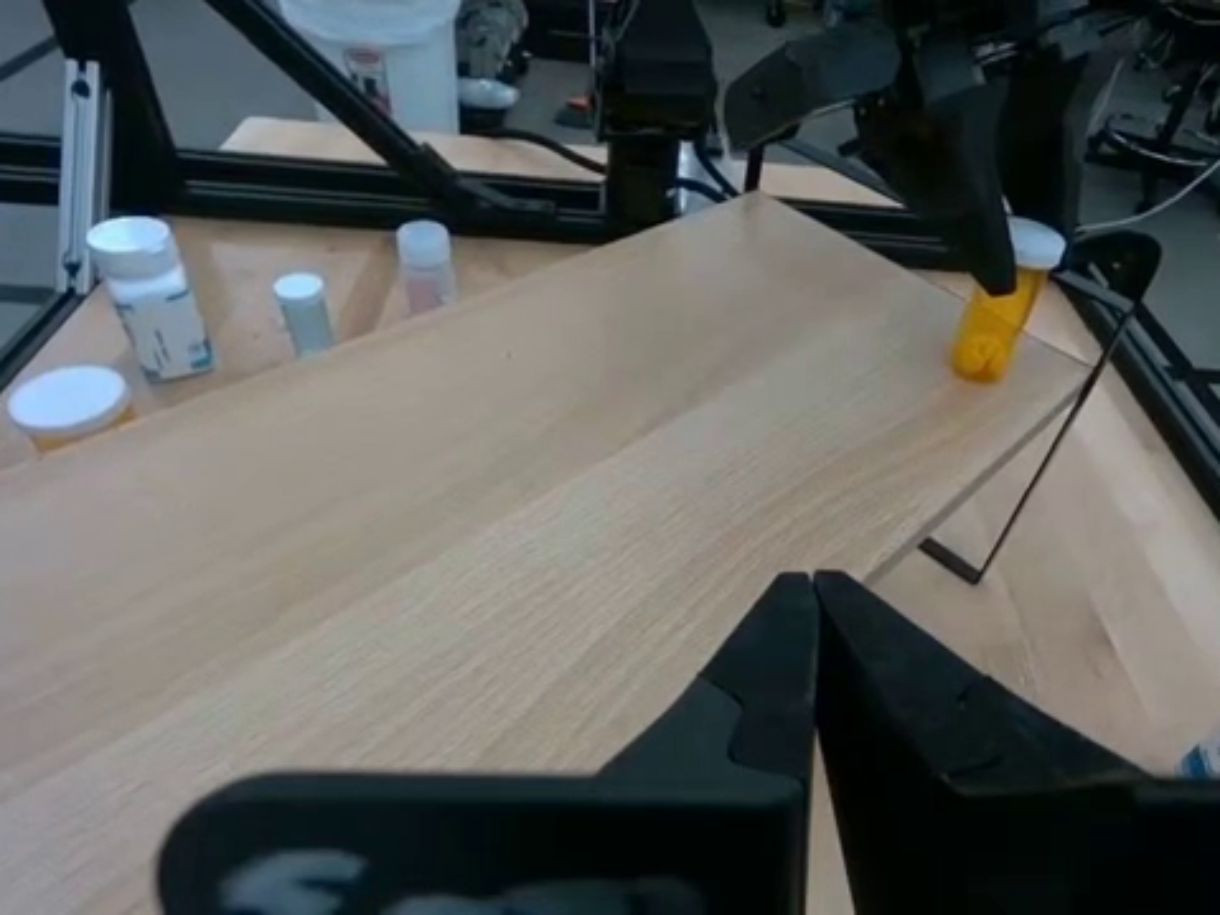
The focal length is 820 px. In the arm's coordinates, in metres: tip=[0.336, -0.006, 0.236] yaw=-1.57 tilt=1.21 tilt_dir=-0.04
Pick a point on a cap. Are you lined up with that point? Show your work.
Cap: at (67, 402)
Spot straight below the gripper: (724, 900)
Offset right in the image ~ -0.295 m
Offset up in the image ~ 0.222 m
Image right, in the arm's axes = (cos(yaw), sin(yaw)) = (cos(-1.57), sin(-1.57)) = (0.001, -1.000)
Image up, in the arm's axes = (-sin(yaw), cos(yaw)) = (1.000, 0.001)
Move = offset right * image right + offset up * image up = -0.295 * (0.001, -1.000) + 0.222 * (1.000, 0.001) = (0.222, 0.295) m
Target = tip + move = (0.336, -0.006) + (0.222, 0.295) = (0.558, 0.289) m
Length of the move = sqrt(0.222**2 + 0.295**2) = 0.369 m
Lined up (within 0.02 m)? 0.369 >= 0.02, so no
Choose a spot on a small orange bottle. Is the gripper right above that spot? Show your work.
Small orange bottle: at (997, 313)
Spot straight below the gripper: (724, 900)
Offset right in the image ~ 0.099 m
Offset up in the image ~ 0.203 m
Image right, in the arm's axes = (cos(yaw), sin(yaw)) = (cos(-1.57), sin(-1.57)) = (0.001, -1.000)
Image up, in the arm's axes = (-sin(yaw), cos(yaw)) = (1.000, 0.001)
Move = offset right * image right + offset up * image up = 0.099 * (0.001, -1.000) + 0.203 * (1.000, 0.001) = (0.203, -0.099) m
Target = tip + move = (0.336, -0.006) + (0.203, -0.099) = (0.539, -0.105) m
Length of the move = sqrt(0.203**2 + (-0.099)**2) = 0.226 m
Lined up (within 0.02 m)? 0.226 >= 0.02, so no
